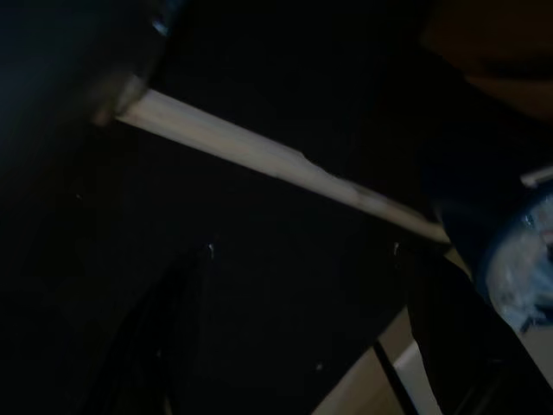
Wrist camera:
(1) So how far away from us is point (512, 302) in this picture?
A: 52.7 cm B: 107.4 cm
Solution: A
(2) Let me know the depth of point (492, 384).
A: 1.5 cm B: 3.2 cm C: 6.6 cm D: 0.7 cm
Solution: C
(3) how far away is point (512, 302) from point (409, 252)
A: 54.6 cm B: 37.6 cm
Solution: A
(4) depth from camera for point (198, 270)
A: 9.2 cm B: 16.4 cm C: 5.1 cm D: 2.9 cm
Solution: A
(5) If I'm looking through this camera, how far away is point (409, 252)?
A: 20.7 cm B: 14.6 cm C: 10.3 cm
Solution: C
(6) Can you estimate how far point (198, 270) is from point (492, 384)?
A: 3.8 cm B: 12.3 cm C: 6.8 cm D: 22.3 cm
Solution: C
